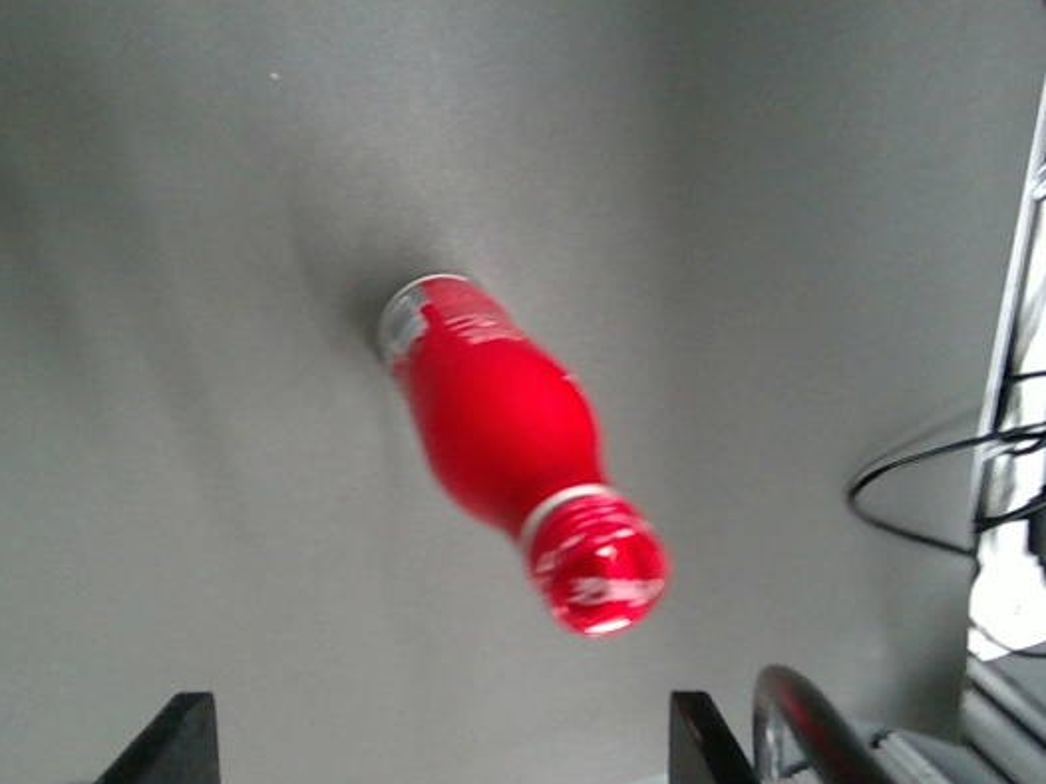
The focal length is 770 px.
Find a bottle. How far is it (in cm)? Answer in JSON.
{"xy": [506, 424], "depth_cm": 21.2}
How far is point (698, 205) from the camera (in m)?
0.335
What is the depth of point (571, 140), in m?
0.308
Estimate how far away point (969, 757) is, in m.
0.463
